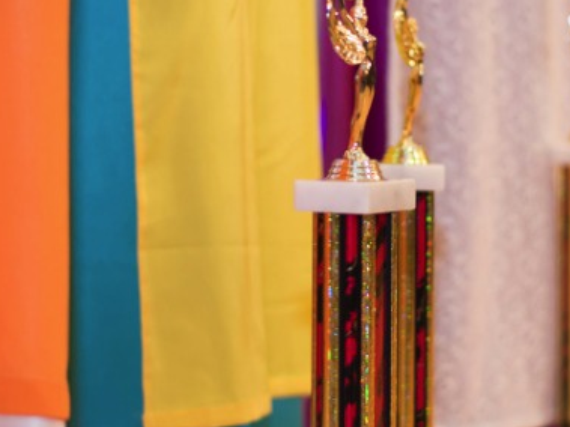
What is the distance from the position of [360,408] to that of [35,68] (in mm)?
478

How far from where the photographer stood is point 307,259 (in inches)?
101

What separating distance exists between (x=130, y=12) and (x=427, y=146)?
2.43ft

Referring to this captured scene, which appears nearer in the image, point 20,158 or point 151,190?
point 20,158

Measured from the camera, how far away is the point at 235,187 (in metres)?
2.35

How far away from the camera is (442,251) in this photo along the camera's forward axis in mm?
2991

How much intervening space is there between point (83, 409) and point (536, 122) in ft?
3.41

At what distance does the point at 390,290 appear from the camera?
198 centimetres

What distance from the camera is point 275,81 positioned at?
2495mm

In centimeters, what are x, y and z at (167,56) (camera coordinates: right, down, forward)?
(-14, -19, 235)

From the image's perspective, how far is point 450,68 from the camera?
2954 mm

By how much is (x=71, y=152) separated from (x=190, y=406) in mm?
351

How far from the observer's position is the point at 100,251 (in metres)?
2.43

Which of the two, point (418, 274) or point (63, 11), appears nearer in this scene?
point (63, 11)

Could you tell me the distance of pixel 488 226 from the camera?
3.05 metres

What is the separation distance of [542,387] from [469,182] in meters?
0.44

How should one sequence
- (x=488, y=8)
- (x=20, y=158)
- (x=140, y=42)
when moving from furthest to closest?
(x=488, y=8) → (x=140, y=42) → (x=20, y=158)

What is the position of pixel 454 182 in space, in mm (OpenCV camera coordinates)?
(268, -49, 2976)

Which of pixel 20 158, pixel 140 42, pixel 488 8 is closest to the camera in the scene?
pixel 20 158

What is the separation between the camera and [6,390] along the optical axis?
1.86m

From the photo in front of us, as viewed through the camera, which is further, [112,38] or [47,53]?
[112,38]

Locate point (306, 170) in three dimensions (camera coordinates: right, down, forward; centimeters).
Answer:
(3, -6, 252)

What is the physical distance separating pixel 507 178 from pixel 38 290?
4.51 feet
